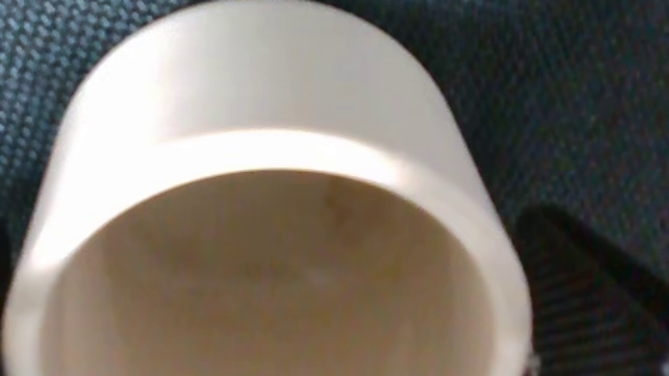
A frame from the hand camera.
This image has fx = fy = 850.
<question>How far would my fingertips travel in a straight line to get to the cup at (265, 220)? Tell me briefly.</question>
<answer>It measures 8mm.</answer>
